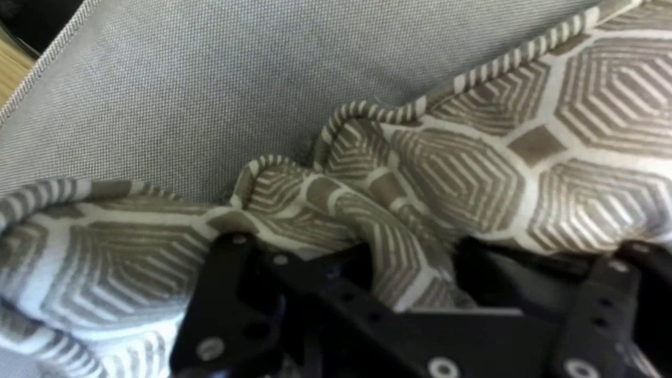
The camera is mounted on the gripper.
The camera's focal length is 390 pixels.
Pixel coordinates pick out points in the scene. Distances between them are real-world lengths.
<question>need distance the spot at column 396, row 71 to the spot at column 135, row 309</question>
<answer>14.5 cm.</answer>
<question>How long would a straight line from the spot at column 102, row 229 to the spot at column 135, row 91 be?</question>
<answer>7.7 cm.</answer>
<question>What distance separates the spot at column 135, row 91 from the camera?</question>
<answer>17.7 cm.</answer>
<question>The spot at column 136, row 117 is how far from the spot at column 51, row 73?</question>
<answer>4.0 cm.</answer>
